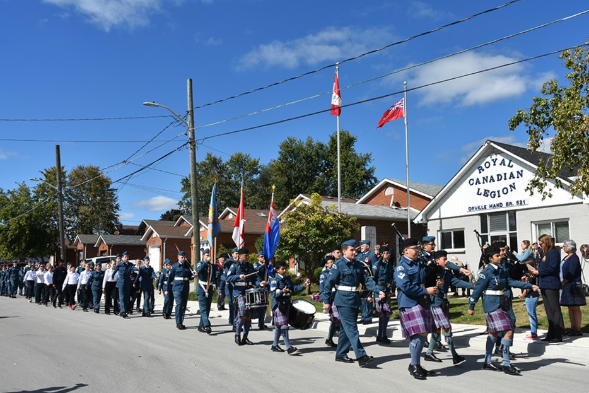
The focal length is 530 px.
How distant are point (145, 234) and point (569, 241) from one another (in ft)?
137

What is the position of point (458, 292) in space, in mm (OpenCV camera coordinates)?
(5989, 3507, 19325)

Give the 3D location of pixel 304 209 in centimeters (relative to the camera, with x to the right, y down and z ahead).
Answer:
(40, 54, 2165)

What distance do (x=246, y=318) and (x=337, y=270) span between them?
306cm

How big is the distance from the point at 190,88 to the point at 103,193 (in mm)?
52782

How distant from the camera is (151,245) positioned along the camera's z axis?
152 ft

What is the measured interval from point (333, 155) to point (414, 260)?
171 feet

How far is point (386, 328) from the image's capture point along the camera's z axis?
11639 millimetres

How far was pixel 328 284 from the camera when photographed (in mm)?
8853

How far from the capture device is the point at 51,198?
55.1 metres

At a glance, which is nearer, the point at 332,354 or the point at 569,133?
the point at 332,354

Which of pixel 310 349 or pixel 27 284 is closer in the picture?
pixel 310 349

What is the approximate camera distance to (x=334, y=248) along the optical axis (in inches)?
409

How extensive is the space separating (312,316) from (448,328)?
2539mm

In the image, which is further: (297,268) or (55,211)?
(55,211)

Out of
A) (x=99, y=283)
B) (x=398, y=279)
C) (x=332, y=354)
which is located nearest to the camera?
(x=398, y=279)

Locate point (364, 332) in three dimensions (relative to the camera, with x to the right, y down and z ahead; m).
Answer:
(1.65, 3.23, 12.51)

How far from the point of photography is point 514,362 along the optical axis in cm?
876

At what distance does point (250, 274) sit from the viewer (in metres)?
11.7

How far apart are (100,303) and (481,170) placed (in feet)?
56.2

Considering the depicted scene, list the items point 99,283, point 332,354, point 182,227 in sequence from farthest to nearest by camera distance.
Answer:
point 182,227 > point 99,283 > point 332,354

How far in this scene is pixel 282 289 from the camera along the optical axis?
10038 mm

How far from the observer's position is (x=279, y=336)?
10.0 meters
